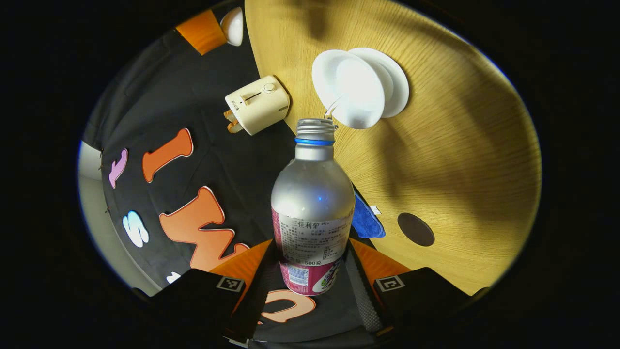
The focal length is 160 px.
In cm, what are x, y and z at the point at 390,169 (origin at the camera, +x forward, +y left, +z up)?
(23.2, -13.3, 1.6)

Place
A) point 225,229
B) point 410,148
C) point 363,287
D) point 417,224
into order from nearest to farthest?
point 363,287
point 410,148
point 417,224
point 225,229

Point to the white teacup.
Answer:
[356,92]

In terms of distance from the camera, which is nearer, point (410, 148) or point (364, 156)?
point (410, 148)

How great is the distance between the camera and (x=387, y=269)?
78 millimetres

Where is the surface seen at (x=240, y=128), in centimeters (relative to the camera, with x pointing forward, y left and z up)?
(45.1, 23.0, 18.4)

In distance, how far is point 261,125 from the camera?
0.43 meters

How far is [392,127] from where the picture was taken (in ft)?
0.57

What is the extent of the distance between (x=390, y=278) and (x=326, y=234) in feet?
0.18

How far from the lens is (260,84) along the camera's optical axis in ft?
1.10

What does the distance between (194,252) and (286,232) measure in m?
0.60

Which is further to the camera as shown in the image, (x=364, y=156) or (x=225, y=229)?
(x=225, y=229)

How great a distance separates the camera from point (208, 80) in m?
0.34

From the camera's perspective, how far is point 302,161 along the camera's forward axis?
0.10m

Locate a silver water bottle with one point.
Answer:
[312,194]

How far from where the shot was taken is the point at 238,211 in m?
0.49

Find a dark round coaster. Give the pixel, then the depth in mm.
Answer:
(415, 229), 244 mm

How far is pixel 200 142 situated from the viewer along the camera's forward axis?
42.0 centimetres

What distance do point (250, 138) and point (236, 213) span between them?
0.30 m

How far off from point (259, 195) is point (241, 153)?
0.571ft
